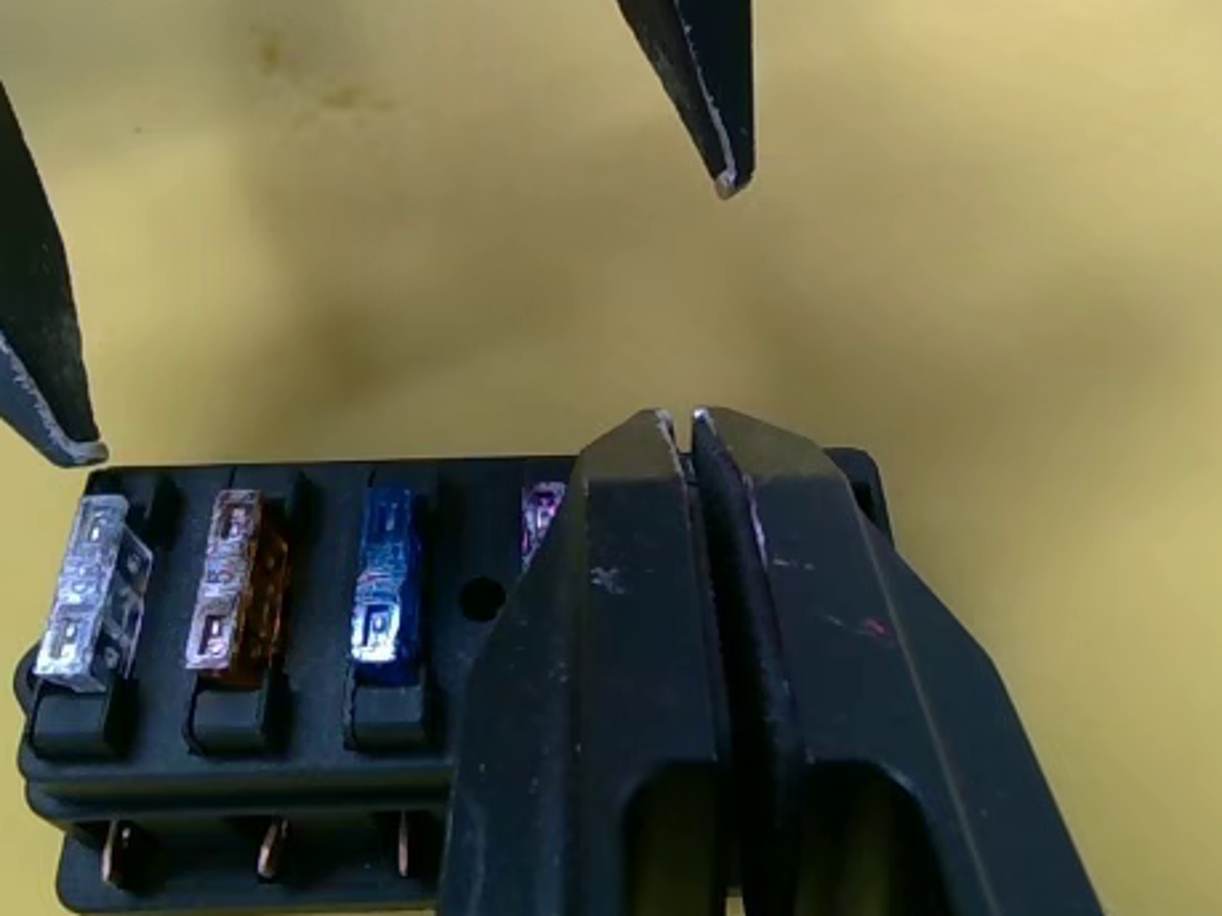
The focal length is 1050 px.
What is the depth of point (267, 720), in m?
0.107
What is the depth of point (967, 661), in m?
0.066
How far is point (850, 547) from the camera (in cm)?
7.2
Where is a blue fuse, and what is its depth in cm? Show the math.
Position in the image: (387, 584)
Edge pixels: (383, 682), (391, 488)
Size in pixels = sqrt((391 - 383)**2 + (682 - 488)**2) = 194 px
True size ~ 2.2 cm
Depth = focal length * true size / size in pixels = 1050 * 2.2 / 194 = 11.9 cm
